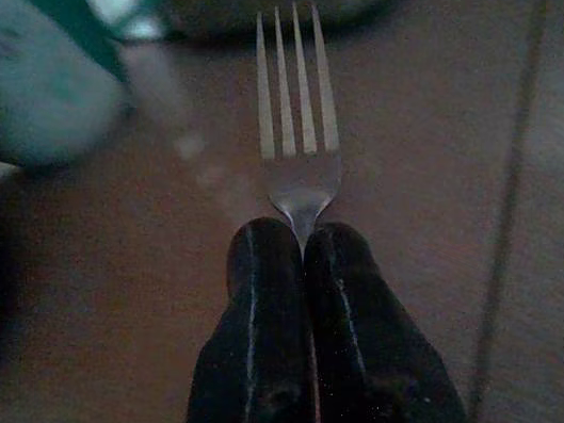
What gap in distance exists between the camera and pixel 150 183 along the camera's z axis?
162 millimetres

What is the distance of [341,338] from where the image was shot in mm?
65

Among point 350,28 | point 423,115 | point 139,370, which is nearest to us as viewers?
point 139,370

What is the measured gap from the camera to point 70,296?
13.6 cm

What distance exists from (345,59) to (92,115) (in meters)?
0.105

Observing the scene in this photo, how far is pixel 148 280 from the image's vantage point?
0.132 m

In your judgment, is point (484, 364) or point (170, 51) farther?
point (170, 51)

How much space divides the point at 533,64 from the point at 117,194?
0.156 m

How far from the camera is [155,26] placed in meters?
0.209

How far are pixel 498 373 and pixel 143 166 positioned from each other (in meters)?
0.139

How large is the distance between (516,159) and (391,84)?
54 millimetres

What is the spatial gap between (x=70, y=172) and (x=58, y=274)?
55mm

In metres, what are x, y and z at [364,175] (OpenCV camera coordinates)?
(0.025, -0.011, 0.132)

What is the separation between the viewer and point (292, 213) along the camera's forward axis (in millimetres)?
125

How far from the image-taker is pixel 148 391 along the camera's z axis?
108mm

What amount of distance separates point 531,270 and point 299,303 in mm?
65

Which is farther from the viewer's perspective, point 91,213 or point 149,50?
point 149,50

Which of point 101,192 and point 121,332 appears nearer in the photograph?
point 121,332

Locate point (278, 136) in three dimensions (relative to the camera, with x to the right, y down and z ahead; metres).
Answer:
(-0.001, -0.024, 0.140)

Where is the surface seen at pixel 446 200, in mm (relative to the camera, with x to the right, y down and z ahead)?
(46, -3, 121)

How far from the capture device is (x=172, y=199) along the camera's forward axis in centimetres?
15.2

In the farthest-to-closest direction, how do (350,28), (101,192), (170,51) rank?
(170,51)
(350,28)
(101,192)

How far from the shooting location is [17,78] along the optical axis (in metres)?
0.148
